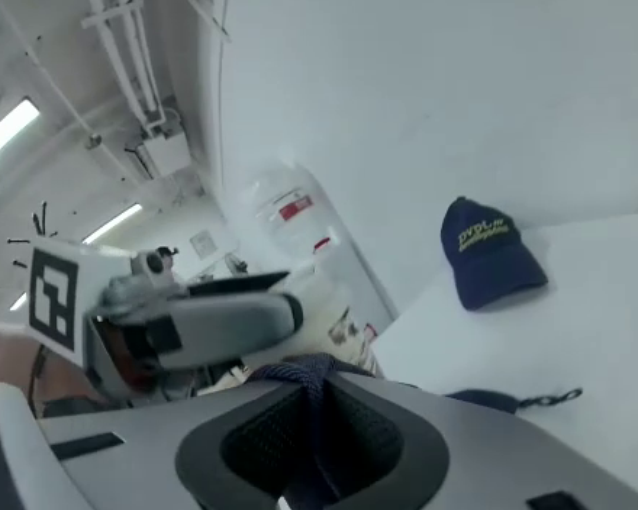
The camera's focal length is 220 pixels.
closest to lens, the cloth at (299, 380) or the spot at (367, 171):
The cloth at (299, 380)
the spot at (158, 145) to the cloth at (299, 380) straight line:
315 centimeters
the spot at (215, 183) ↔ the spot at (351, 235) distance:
309 centimeters
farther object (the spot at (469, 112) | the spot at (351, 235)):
The spot at (351, 235)
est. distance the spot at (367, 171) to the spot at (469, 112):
37 centimeters
